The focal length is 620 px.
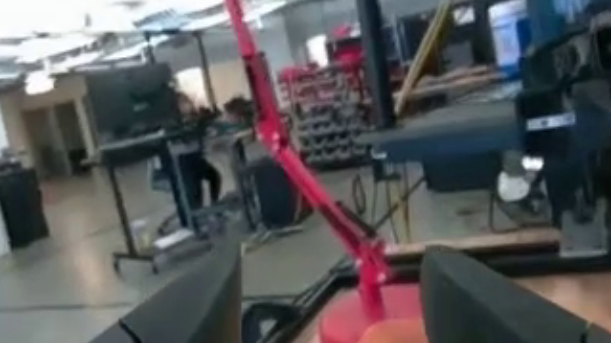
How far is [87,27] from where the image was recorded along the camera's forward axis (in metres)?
4.734

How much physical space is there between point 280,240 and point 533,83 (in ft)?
9.939

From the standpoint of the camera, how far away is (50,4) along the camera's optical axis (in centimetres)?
466.7

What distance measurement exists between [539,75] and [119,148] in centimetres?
366.1

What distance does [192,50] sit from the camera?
4.674 meters

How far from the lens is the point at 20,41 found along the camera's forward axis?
466.7 cm

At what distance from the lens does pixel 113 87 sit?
3881 millimetres

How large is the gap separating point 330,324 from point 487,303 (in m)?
0.552

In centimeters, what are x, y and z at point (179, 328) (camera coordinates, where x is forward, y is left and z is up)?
(7.2, 1.5, -1.8)

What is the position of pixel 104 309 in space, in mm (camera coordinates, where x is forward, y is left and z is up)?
(3096, 1019, -696)

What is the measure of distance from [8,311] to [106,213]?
1.461 metres

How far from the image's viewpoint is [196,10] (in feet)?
16.037

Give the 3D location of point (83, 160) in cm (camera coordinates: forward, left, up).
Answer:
(491.2, 179.2, 9.4)

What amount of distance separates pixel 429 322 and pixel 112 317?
3.085 meters

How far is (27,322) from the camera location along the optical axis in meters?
3.164

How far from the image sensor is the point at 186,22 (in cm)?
490.8

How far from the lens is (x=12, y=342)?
2954mm
